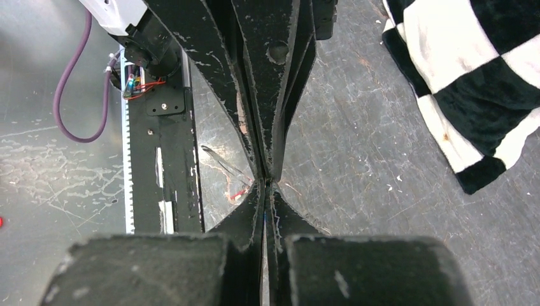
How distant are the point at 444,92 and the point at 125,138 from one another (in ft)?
1.85

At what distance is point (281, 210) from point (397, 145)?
46.6 cm

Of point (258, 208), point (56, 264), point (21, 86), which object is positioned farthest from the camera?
point (21, 86)

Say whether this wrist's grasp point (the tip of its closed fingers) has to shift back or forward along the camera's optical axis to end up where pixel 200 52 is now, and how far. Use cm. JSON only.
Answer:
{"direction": "back", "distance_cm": 4.8}

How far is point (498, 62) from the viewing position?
1.275ft

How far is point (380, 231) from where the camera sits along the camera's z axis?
47.1 centimetres

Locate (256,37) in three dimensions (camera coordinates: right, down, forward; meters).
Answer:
(-0.004, -0.040, 0.093)

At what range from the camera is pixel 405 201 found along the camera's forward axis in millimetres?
482

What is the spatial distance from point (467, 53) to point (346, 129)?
21.2 centimetres

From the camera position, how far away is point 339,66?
1.734 ft

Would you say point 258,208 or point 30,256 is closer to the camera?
point 258,208

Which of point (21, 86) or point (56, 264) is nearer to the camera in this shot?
point (56, 264)

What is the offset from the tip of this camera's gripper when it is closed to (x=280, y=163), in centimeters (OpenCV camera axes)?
(0.8, -1.1, 0.3)

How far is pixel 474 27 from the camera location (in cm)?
39.3

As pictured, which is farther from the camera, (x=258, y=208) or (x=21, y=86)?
(x=21, y=86)

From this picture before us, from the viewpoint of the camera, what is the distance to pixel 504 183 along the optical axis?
1.611 ft

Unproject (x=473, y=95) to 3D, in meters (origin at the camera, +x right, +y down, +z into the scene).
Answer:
(0.325, -0.093, 0.433)

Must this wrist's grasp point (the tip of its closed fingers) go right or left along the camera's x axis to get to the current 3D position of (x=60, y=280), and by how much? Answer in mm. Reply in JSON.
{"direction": "left", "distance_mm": 21}

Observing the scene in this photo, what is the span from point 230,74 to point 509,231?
59.2 cm

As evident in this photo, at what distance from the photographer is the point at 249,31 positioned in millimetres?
91

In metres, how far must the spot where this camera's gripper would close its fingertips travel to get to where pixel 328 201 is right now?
0.35

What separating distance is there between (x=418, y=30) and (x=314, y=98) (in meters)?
0.21

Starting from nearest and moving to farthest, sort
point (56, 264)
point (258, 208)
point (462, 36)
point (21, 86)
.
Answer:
point (258, 208)
point (462, 36)
point (56, 264)
point (21, 86)

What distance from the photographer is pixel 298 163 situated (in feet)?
1.61

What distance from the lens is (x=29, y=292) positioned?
441 millimetres

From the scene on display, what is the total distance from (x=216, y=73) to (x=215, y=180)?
38.9 cm

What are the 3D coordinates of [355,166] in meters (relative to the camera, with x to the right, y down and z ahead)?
(0.154, 0.022, 0.492)
